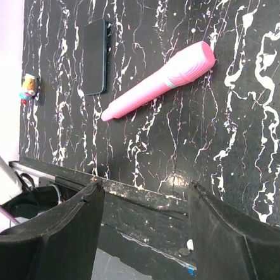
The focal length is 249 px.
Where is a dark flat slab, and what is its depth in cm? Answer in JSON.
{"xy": [95, 57], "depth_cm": 51.1}
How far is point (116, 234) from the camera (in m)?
0.482
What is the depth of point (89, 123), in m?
0.534
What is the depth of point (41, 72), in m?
0.669
